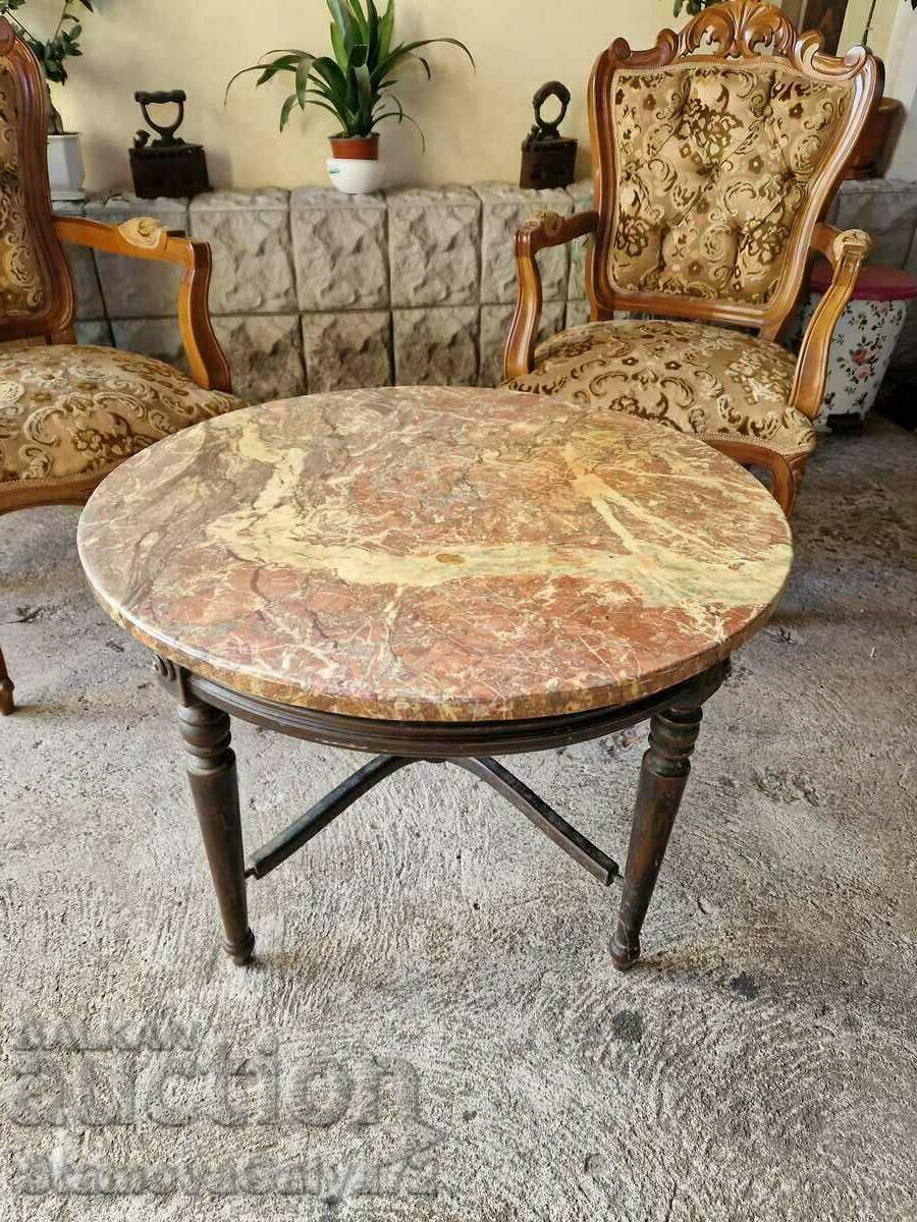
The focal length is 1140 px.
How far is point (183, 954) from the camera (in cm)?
151.7
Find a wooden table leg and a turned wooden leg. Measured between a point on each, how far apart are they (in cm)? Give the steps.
Wooden table leg: at (653, 821), depth ≈ 133.6 cm
Turned wooden leg: at (218, 819), depth ≈ 133.2 cm
Offset across the image ≈ 50.7 cm
Depth offset = 133.6 - 133.2 = 0.4 cm
Distance = √(offset across the image² + depth offset²) = √(50.7² + 0.4²) = 50.7 cm
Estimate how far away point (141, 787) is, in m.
1.777
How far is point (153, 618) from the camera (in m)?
1.178
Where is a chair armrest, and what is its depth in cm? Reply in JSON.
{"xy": [826, 312], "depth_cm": 196.6}
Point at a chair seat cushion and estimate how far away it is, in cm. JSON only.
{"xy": [679, 380], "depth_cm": 204.2}
